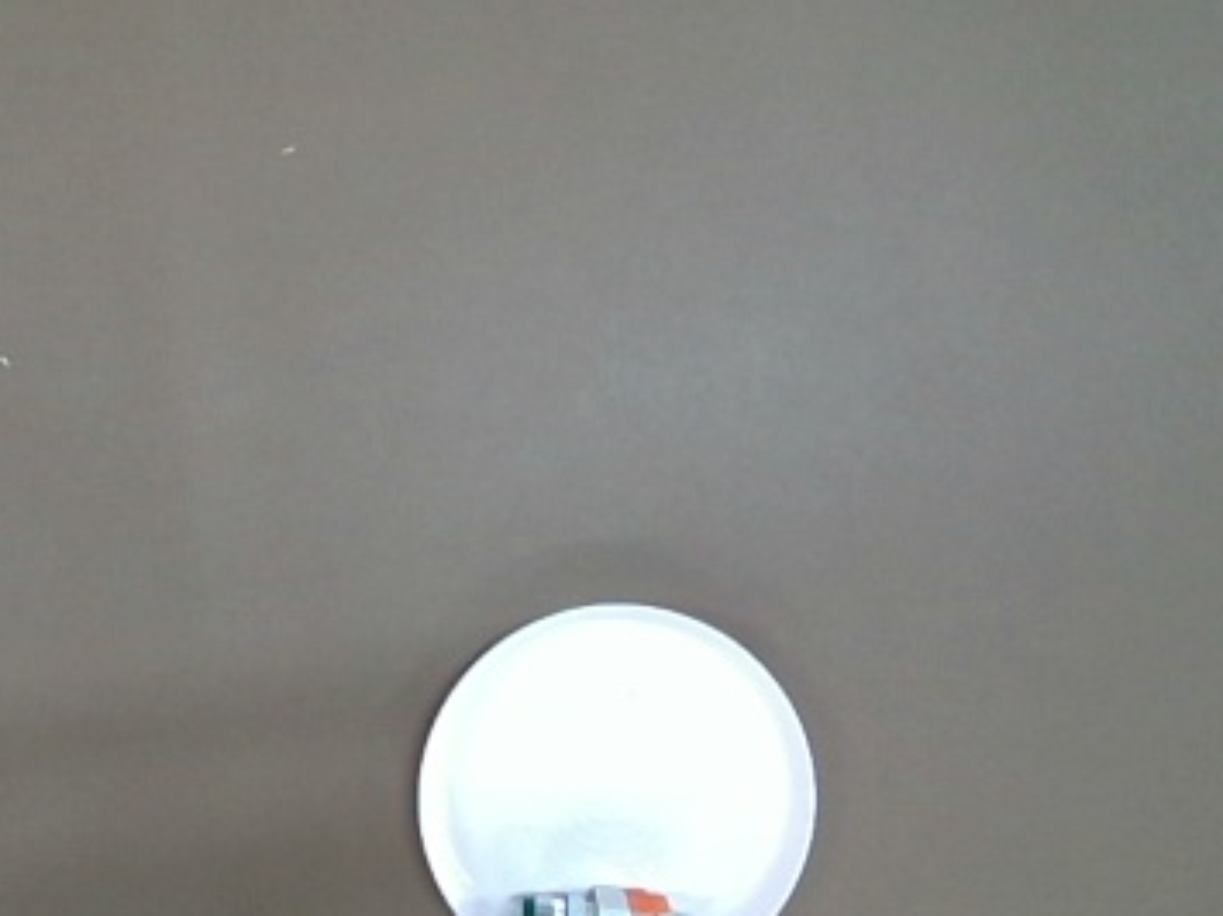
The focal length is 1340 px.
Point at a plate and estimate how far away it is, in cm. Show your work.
Pixel: (614, 748)
Edge pixels: (418, 798), (814, 798)
Apparent size = 814 - 418 = 396 px
Actual size: about 18.6 cm
Distance = focal length * actual size / apparent size = 1340 * 18.6 / 396 = 62.9 cm
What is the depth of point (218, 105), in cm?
62.6
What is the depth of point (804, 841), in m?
0.625
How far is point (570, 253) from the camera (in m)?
0.624
